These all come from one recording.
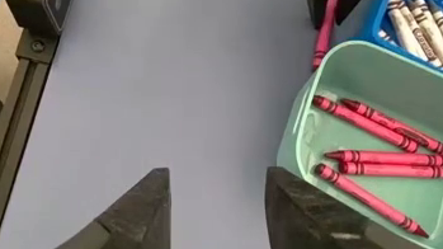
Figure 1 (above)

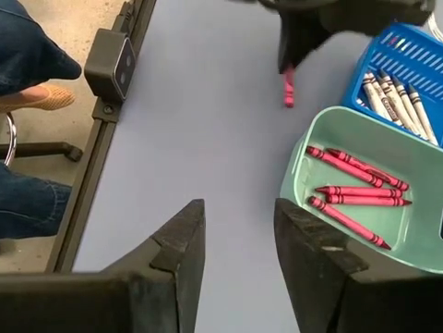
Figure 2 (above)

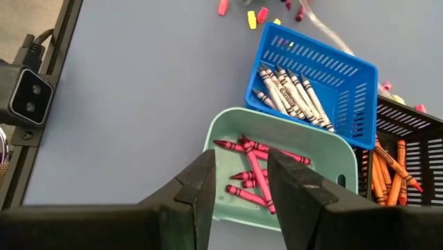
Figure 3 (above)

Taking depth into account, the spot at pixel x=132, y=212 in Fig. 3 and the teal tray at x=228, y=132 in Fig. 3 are 226 mm apart.
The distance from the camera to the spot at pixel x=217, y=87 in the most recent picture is 288 mm.
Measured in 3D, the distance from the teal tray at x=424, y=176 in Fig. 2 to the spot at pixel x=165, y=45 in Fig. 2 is 291 mm.
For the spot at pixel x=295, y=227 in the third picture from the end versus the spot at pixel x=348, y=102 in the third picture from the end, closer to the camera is the spot at pixel x=295, y=227 in the third picture from the end.
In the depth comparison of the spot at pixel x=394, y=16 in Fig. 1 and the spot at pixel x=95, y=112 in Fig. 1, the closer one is the spot at pixel x=95, y=112 in Fig. 1.
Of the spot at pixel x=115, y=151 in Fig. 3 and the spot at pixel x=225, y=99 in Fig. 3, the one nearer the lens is the spot at pixel x=115, y=151 in Fig. 3.
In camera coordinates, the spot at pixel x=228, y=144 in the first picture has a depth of 293 mm.
